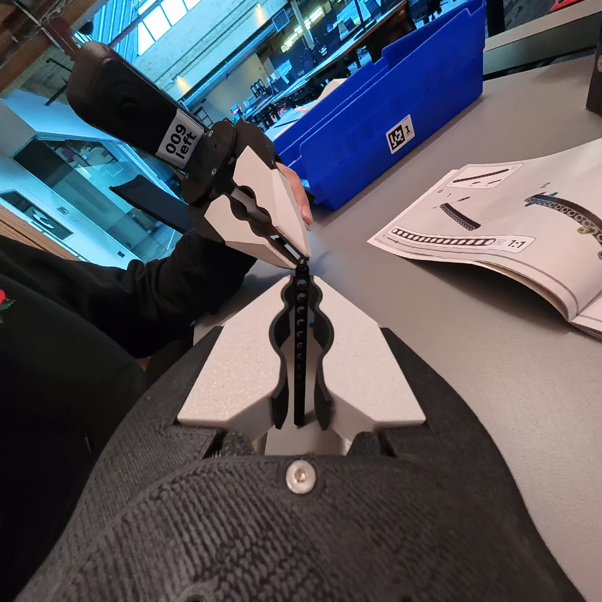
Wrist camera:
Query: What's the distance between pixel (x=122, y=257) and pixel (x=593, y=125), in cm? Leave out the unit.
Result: 534.3
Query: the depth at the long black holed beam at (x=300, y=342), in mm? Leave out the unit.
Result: 150
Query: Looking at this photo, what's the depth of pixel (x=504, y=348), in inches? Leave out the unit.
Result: 5.7
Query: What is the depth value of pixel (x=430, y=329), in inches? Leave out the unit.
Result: 6.9
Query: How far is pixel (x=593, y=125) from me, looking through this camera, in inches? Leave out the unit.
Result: 8.3
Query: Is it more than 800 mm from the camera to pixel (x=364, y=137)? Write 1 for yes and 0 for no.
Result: 0
